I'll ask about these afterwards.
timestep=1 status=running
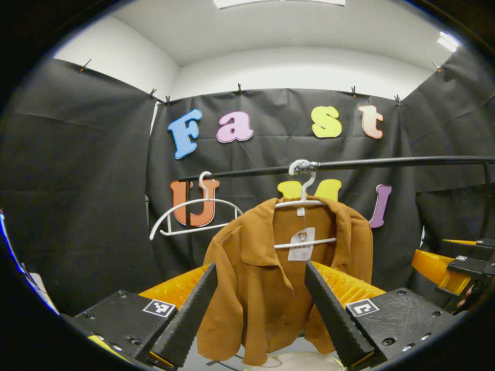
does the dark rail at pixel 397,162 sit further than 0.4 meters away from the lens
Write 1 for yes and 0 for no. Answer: 0
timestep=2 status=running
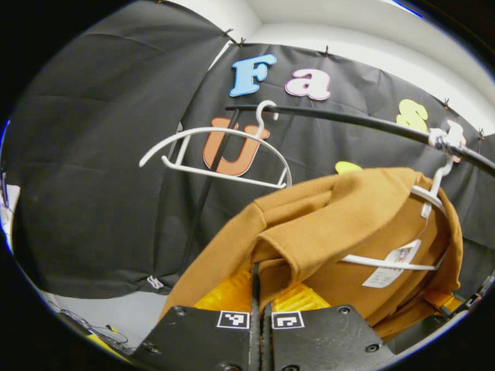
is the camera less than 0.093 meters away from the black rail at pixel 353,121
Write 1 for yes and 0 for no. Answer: 0
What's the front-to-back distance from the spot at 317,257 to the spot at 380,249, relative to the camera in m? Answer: 0.049 meters
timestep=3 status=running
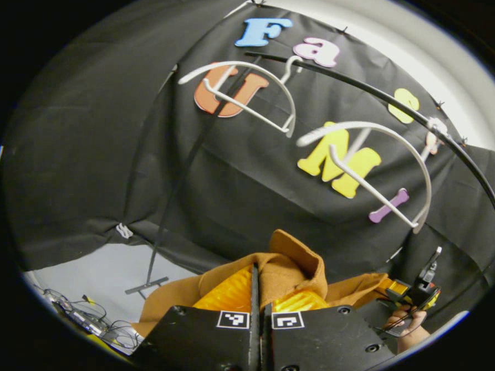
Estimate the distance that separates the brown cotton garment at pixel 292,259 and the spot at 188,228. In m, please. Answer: 1.030 meters
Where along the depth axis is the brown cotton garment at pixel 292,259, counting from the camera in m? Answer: 0.128 meters
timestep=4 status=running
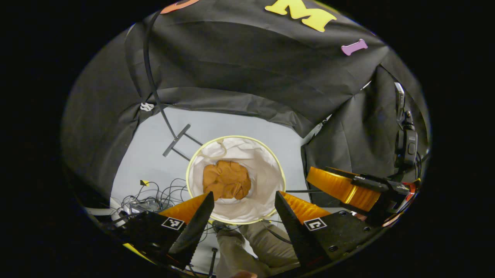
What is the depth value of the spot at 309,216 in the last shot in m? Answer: 0.084 meters
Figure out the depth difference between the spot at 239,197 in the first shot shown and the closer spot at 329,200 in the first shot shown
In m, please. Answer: 0.609 meters
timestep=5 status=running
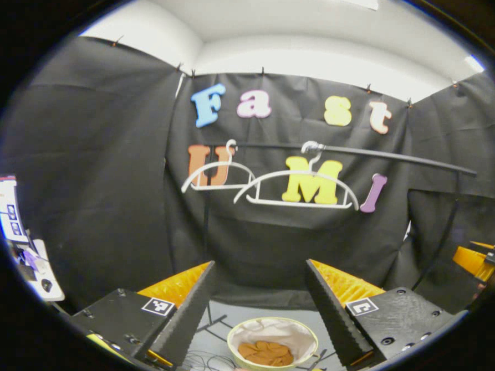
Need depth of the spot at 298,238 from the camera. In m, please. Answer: 1.054 meters
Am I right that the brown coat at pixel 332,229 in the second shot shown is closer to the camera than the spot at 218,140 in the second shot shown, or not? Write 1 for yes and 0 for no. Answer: 1
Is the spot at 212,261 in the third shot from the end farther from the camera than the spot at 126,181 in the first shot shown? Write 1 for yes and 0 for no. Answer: 1
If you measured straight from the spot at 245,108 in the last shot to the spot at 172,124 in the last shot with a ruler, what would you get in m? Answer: 0.519 meters
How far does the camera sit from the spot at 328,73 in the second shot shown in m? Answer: 0.666 meters
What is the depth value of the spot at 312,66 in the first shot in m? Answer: 1.256 meters
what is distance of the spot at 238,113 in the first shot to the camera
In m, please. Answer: 1.023 meters
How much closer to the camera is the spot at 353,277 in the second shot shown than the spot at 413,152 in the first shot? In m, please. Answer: 0.498 meters
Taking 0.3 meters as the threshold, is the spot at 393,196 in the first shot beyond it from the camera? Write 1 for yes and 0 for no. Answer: 1
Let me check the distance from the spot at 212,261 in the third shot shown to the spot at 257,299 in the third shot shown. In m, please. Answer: 1.214 meters
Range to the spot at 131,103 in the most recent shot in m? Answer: 0.837 meters
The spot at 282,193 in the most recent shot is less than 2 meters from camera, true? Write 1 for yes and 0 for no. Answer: 1
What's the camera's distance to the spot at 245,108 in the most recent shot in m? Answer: 1.045 meters
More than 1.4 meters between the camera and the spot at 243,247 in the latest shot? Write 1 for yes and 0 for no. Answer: 0
